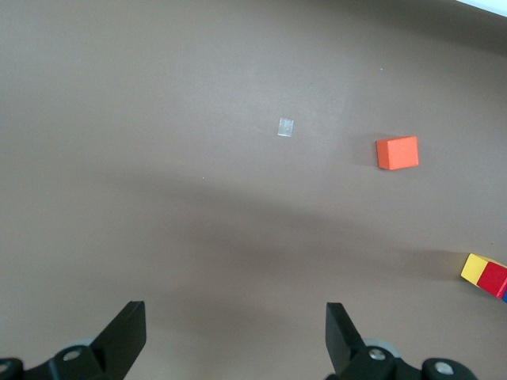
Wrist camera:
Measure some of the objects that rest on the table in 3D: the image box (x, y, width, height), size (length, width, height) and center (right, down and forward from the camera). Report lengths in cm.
- orange cube: [376, 136, 43, 34], [5.7, 5.1, 4.8], [24.4, -6.5, 52.9] cm

